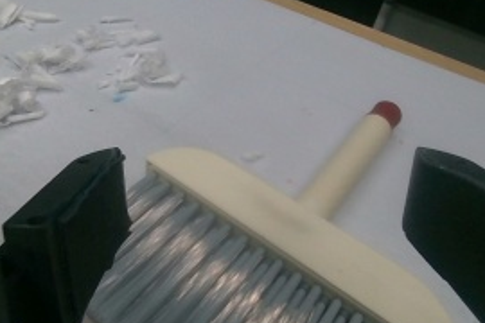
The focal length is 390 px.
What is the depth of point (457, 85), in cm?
38.0
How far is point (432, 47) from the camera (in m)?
1.553
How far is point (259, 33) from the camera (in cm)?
39.3
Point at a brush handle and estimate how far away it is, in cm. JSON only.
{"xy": [324, 196], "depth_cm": 22.6}
